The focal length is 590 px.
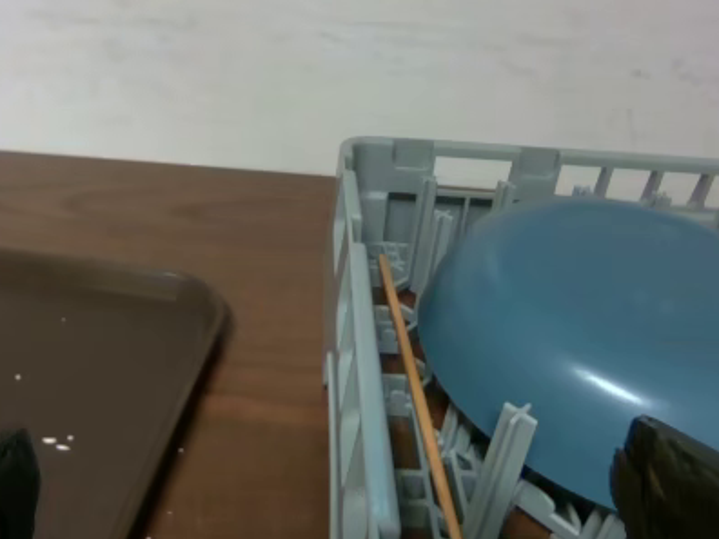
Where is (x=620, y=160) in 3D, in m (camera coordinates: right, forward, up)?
(0.190, 0.443, 0.080)

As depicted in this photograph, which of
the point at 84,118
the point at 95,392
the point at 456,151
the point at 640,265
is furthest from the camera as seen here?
the point at 84,118

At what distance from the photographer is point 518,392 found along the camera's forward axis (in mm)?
241

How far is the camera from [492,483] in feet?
0.772

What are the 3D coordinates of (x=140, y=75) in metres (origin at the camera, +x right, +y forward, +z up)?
(-0.215, 0.560, 0.191)

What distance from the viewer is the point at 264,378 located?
1.154 ft

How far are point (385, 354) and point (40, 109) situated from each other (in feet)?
1.501

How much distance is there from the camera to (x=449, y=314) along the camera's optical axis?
28.1 cm

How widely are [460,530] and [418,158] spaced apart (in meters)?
0.269

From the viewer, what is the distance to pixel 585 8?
0.535m

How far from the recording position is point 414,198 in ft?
1.512

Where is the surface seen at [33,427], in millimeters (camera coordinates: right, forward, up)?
(-170, 295, -82)

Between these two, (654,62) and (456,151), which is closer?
(456,151)

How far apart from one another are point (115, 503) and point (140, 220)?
0.288 meters

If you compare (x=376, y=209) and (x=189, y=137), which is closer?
(x=376, y=209)

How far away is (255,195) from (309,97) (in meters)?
0.111

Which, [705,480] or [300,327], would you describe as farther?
[300,327]

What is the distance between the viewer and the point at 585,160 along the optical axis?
17.59 inches

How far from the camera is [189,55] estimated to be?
552 millimetres

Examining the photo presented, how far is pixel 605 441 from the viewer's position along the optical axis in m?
0.226

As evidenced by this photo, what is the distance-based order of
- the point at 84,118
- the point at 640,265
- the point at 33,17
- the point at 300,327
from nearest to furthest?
the point at 640,265 < the point at 300,327 < the point at 33,17 < the point at 84,118

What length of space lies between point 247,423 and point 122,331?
112 mm

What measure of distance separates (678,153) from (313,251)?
38.4 cm
